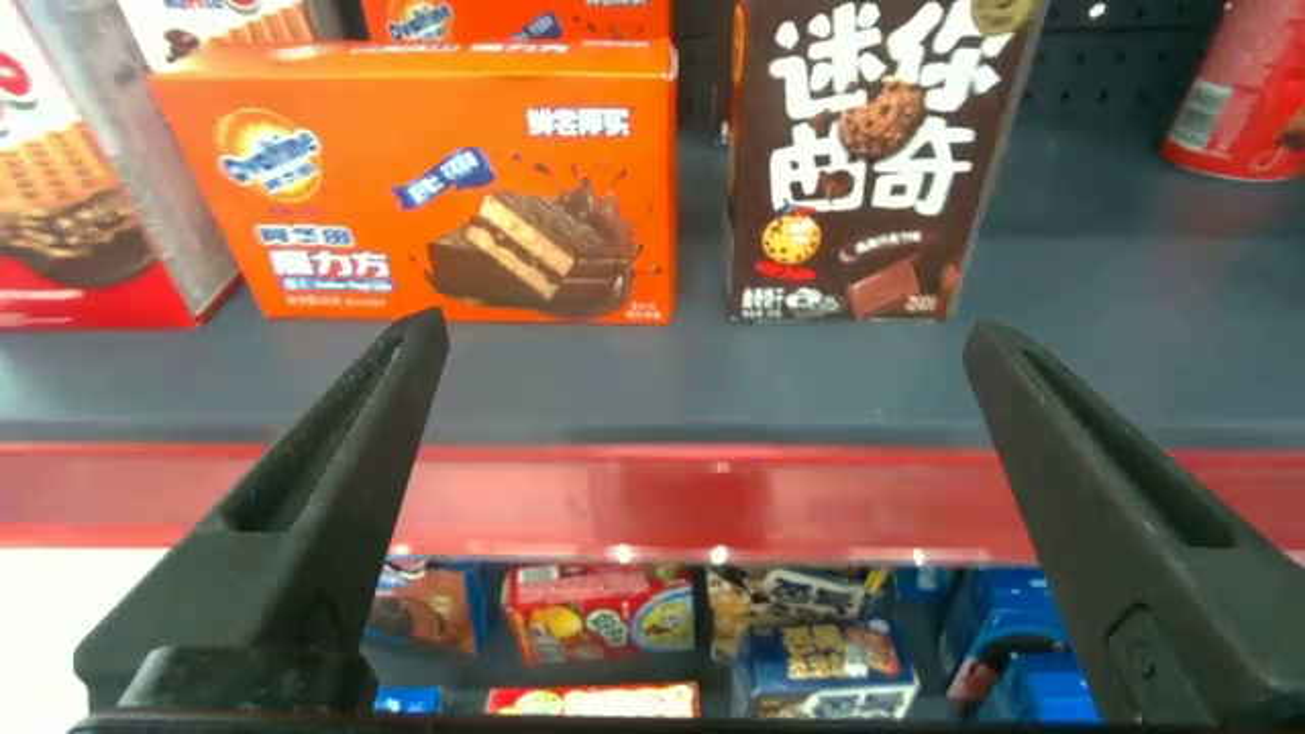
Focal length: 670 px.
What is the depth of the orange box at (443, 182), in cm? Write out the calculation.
Real size ≈ 17.7 cm
Edges: (198, 182), (671, 182)
Size in the image = 671 - 198 = 473 px
Distance from the camera = focal length · real size / size in the image = 670 · 17.7 / 473 = 25.1 cm
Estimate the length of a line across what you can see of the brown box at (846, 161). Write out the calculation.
Real size ≈ 9.2 cm
Edges: (731, 161), (996, 161)
Size in the image = 996 - 731 = 265 px
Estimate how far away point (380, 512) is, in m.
0.096
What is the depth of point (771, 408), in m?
0.234
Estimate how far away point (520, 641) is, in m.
0.572
